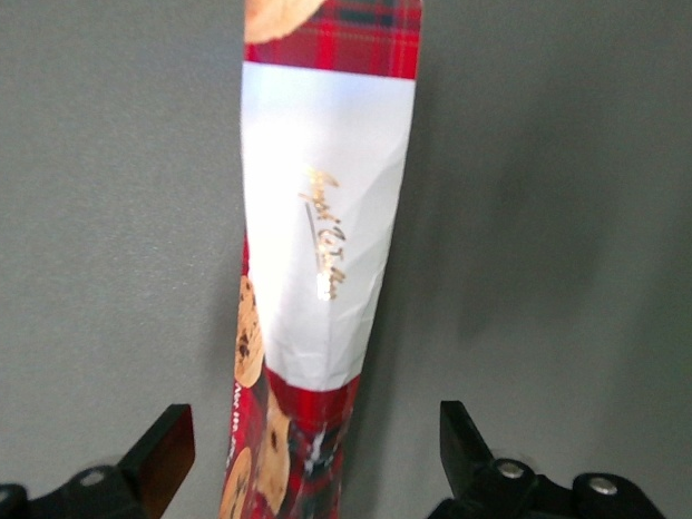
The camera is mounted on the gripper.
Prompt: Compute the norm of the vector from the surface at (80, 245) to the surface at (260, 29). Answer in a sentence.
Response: The distance is about 13.0 centimetres.

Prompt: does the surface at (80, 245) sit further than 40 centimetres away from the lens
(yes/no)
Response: no

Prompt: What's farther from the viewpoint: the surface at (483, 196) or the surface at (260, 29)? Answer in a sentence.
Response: The surface at (483, 196), it's more distant.

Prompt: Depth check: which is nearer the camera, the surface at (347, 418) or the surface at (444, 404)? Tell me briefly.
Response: The surface at (347, 418).

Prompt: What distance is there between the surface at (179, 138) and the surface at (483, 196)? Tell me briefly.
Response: Around 12.9 centimetres, point to point.

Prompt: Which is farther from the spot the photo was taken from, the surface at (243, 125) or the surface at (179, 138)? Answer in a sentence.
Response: That's the surface at (179, 138).

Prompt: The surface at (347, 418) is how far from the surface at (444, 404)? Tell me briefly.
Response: Best guess: 4.6 centimetres.

